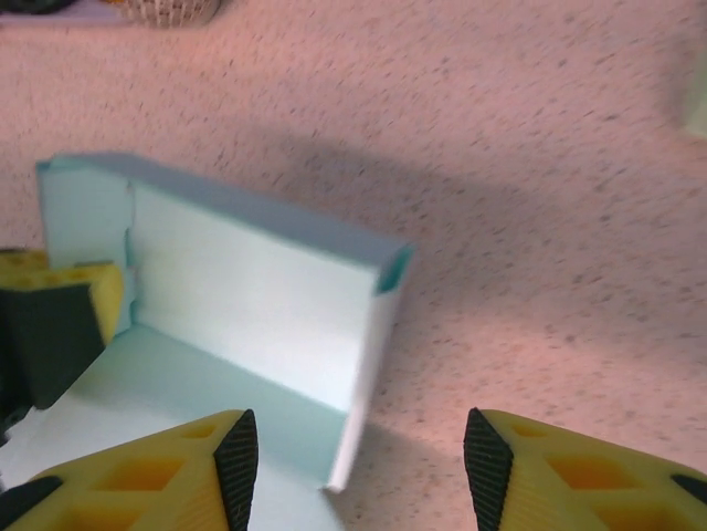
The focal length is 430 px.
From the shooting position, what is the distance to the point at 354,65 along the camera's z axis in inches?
12.01

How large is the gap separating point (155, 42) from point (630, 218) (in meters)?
0.394

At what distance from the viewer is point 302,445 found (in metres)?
0.204

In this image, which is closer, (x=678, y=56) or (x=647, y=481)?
(x=647, y=481)

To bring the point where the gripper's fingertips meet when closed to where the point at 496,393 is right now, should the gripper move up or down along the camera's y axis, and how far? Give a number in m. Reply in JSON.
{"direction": "down", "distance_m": 0.029}

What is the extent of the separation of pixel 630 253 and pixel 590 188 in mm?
41

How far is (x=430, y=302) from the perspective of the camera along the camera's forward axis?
0.802 ft

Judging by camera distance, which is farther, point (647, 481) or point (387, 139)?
point (387, 139)

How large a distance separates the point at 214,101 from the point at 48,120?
0.181 metres

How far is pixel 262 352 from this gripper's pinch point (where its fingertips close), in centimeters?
13.9

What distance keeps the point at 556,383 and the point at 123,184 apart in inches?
9.12

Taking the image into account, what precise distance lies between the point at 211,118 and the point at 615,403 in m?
0.323

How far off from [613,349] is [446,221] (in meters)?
0.109

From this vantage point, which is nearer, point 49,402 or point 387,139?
point 49,402

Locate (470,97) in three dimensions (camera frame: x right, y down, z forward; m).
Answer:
(0.072, -0.108, 0.272)

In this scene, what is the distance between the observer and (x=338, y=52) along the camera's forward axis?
0.313 metres

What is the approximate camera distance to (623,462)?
6.6 centimetres

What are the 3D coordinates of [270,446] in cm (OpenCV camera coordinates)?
(-4.0, 8.3, 20.2)

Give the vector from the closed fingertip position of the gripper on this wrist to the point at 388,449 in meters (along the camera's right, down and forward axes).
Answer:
(0.016, 0.061, 0.137)

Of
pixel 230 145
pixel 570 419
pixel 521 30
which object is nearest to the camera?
pixel 570 419

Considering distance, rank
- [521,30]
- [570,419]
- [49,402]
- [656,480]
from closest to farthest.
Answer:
[656,480] → [49,402] → [570,419] → [521,30]

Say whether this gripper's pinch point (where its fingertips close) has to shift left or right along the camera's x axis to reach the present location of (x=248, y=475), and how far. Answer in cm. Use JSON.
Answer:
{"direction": "left", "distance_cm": 2.3}

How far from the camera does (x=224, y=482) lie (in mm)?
74

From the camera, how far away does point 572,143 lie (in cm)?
24.5

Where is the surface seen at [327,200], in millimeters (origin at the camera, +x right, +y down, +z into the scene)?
(-18, -45, 282)

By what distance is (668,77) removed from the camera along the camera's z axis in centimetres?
23.9

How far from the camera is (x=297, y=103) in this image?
0.311 meters
